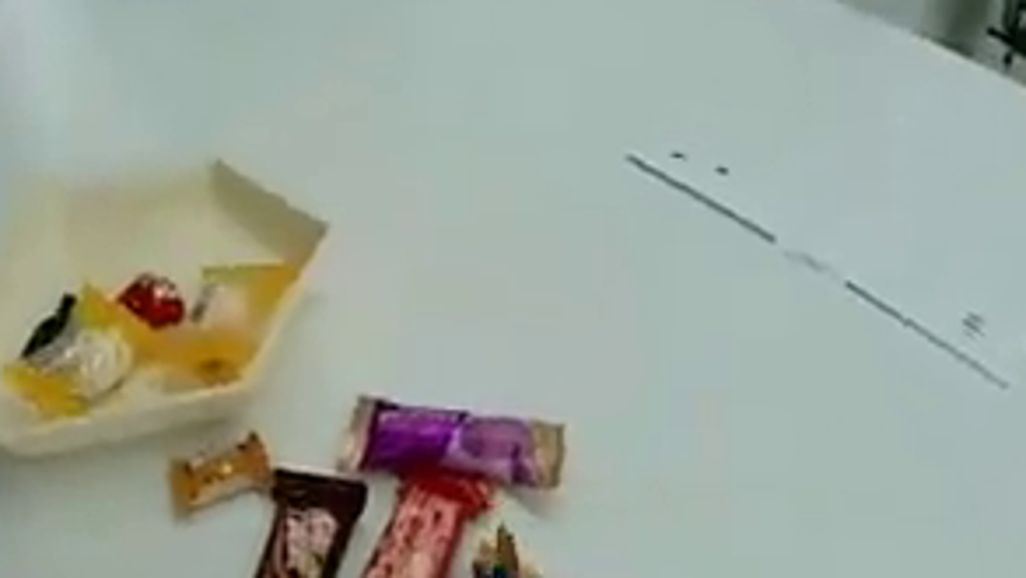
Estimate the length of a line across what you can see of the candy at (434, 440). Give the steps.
Real size ≈ 8.8 cm
Edges: (347, 431), (563, 454)
Size in pixels = √((563 - 347)² + (454 - 431)²) = 217 px
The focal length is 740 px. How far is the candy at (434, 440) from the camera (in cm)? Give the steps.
Depth = focal length · real size / size in pixels = 740 · 8.8 / 217 = 30.0 cm
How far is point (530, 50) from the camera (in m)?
0.657
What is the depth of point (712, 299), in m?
0.389
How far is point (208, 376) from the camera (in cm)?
30.8
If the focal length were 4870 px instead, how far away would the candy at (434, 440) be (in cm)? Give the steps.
Depth = focal length · real size / size in pixels = 4870 · 8.8 / 217 = 197.5 cm
